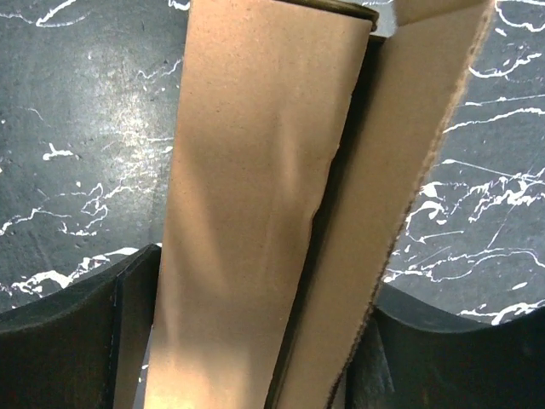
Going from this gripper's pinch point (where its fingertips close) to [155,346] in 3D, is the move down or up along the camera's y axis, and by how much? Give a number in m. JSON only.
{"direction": "down", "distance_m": 0.034}

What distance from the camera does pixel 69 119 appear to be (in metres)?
0.19

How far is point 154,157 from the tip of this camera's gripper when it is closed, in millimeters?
85

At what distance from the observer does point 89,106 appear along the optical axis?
18.7cm

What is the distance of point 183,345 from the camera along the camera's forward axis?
0.13 m

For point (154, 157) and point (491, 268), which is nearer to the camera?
point (154, 157)

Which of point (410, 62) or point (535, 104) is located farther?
point (535, 104)

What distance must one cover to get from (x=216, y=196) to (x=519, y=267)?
24.1cm

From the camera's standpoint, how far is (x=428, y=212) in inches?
9.20

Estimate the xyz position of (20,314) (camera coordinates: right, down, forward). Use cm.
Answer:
(-5.3, 2.3, 7.4)

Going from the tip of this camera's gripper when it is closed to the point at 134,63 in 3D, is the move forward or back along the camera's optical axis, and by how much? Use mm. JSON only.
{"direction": "forward", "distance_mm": 33}

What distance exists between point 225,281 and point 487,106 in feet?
0.59

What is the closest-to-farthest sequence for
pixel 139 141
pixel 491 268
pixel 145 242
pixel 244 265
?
pixel 244 265, pixel 139 141, pixel 145 242, pixel 491 268

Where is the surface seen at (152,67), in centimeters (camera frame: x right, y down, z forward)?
(-6.0, -6.9, 18.3)

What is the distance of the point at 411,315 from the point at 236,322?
71 mm

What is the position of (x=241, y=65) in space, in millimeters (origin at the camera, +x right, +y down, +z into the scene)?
(-9, -38, 100)

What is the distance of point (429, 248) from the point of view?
0.800 feet

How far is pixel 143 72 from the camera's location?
0.18 meters

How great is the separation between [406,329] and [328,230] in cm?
5.7

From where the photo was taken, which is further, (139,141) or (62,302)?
(139,141)

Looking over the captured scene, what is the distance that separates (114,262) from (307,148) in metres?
0.17

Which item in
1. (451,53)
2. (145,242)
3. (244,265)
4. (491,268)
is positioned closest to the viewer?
(451,53)

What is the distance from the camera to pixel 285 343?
5.28 inches

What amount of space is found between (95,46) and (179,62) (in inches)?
1.61

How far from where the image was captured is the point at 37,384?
60 millimetres

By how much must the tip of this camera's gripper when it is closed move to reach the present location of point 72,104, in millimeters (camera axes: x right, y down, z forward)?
(-88, -71, 37)

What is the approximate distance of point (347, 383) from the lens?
0.316ft
